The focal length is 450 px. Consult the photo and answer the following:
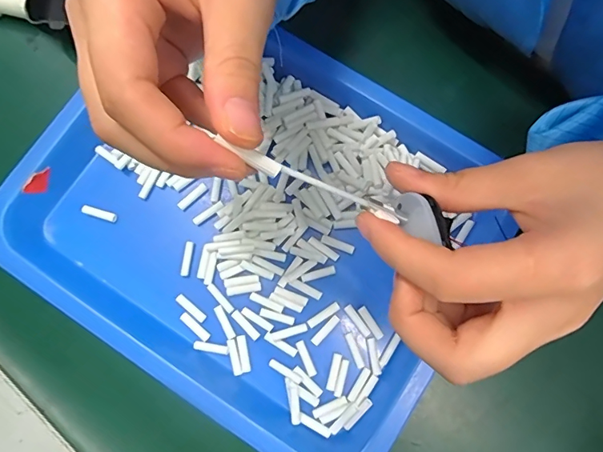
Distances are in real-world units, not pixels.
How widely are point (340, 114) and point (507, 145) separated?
0.115m

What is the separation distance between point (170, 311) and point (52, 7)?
23.6 cm

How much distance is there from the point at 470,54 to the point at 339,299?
0.641ft

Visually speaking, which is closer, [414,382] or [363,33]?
[414,382]

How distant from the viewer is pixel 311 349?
0.281 m

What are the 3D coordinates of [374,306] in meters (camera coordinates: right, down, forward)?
(0.047, 0.052, 0.286)

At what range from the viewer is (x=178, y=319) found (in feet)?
0.950

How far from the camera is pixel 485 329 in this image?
14.7 centimetres

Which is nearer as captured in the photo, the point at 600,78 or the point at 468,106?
the point at 600,78

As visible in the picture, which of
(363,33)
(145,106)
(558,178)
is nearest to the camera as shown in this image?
(145,106)

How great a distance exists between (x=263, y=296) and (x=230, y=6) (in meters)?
0.184

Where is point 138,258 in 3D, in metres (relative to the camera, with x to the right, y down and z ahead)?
(-0.106, 0.021, 0.300)

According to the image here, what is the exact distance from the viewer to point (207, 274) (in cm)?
29.4

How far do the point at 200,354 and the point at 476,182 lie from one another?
200 mm

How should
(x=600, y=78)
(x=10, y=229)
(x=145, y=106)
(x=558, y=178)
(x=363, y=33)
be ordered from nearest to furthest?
(x=145, y=106) < (x=558, y=178) < (x=600, y=78) < (x=10, y=229) < (x=363, y=33)

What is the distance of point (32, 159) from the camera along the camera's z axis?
0.295 m

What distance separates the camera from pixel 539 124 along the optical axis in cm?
22.6

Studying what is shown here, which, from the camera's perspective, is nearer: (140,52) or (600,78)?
(140,52)

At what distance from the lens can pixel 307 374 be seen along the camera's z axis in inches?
10.92

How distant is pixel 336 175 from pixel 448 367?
174 mm

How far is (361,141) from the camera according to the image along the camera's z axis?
0.965 feet

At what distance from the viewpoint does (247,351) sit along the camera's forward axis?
284mm

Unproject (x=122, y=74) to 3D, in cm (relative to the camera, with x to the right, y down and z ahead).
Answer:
(-5.0, -4.3, 13.0)
